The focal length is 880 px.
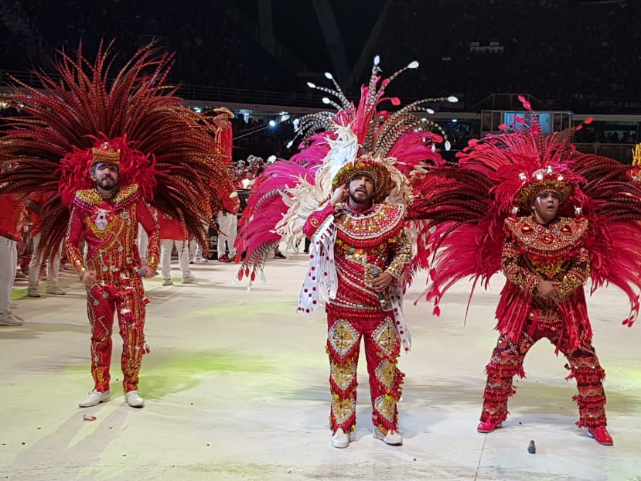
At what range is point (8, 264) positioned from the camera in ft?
27.0

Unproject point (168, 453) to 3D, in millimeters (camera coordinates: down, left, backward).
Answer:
(1091, 779, -4569)

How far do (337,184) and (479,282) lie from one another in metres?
7.45

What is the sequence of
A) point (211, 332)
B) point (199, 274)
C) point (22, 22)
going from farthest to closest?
1. point (22, 22)
2. point (199, 274)
3. point (211, 332)

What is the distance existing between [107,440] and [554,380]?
316cm

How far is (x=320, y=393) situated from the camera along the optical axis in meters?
5.86

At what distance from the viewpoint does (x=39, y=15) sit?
94.0ft

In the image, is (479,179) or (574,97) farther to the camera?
(574,97)

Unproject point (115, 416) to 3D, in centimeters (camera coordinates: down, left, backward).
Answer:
(104, 121, -527)

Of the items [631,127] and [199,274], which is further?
[631,127]

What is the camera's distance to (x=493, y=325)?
28.0ft

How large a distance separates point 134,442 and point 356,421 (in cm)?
126

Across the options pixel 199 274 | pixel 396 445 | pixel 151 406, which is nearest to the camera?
pixel 396 445

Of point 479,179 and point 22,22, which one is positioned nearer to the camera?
point 479,179

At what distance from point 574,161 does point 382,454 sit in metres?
2.03

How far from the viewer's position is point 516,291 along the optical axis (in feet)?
16.0

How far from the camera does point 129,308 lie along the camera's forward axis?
545cm

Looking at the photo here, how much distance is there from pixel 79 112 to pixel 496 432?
10.6 feet

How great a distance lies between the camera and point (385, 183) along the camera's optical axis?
480 centimetres

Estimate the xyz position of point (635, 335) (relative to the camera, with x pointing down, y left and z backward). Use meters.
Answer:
(0.87, -2.89, -8.00)

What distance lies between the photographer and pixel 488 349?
7.35m

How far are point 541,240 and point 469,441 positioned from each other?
1149mm

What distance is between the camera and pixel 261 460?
14.6 ft
